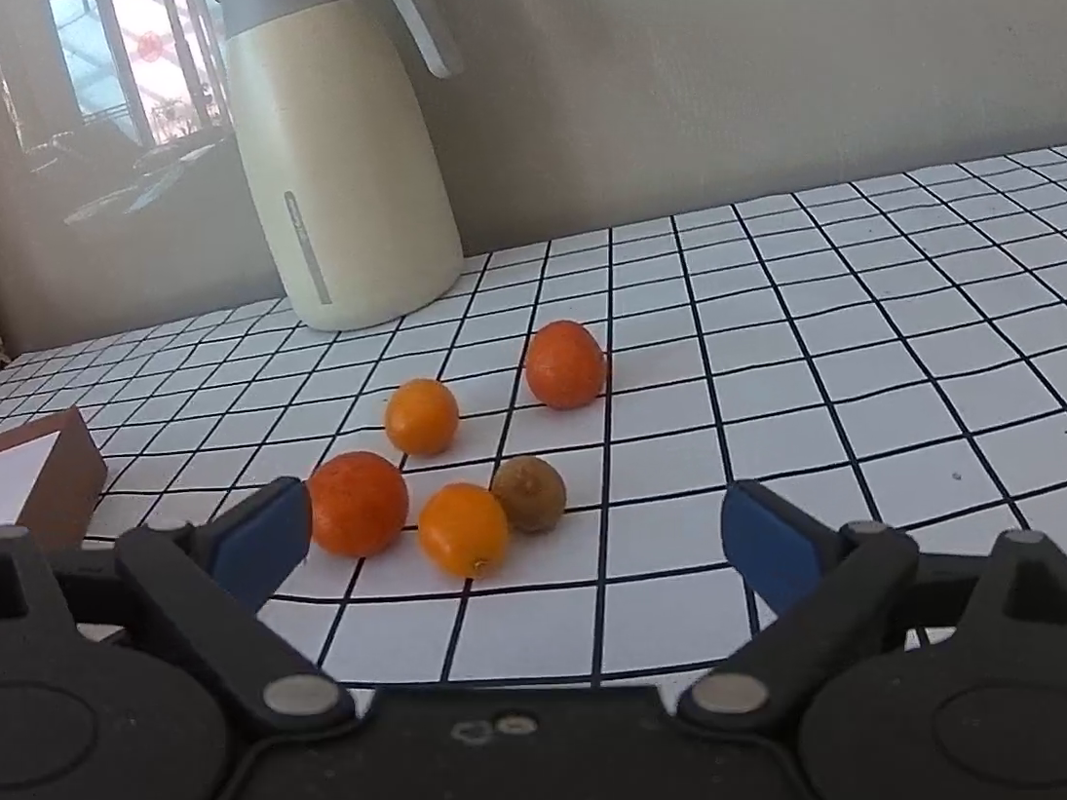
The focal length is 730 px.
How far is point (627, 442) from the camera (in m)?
0.291
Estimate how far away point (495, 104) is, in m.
0.540
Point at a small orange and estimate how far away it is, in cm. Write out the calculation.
Location: (354, 491)
Edge pixels: (353, 452), (363, 555)
Size in the image = sqrt((363 - 353)**2 + (555 - 452)**2) = 103 px
Actual size ~ 3.9 cm
Distance = focal length * actual size / size in the image = 730 * 3.9 / 103 = 27.6 cm
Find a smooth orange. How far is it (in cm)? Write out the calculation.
Location: (425, 412)
Edge pixels: (421, 378), (421, 454)
Size in the image = 454 - 378 = 76 px
Actual size ~ 3.3 cm
Distance = focal length * actual size / size in the image = 730 * 3.3 / 76 = 31.7 cm
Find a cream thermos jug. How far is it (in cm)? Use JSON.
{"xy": [327, 118], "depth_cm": 43.0}
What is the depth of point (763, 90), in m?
0.506
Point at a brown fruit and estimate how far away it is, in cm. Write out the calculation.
Location: (533, 496)
Edge pixels: (512, 458), (552, 529)
Size in the image = sqrt((552 - 512)**2 + (529 - 458)**2) = 81 px
Actual size ~ 2.9 cm
Distance = focal length * actual size / size in the image = 730 * 2.9 / 81 = 26.1 cm
